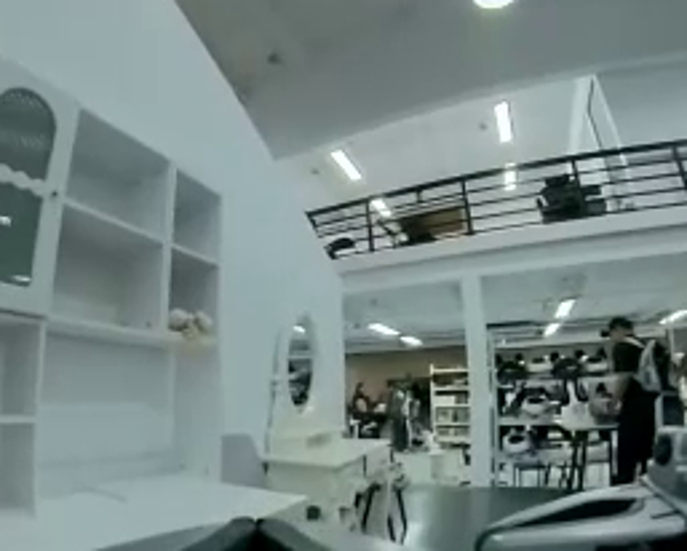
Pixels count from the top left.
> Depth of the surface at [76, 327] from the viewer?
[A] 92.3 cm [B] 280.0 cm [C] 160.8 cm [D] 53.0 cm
A
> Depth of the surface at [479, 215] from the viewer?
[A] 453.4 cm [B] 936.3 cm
A
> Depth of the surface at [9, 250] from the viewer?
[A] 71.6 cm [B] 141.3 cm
A
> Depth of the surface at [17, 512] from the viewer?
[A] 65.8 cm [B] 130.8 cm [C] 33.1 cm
A
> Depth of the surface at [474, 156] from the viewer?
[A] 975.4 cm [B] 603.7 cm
B
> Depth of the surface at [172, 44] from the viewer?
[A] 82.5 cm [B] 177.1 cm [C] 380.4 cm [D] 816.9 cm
B
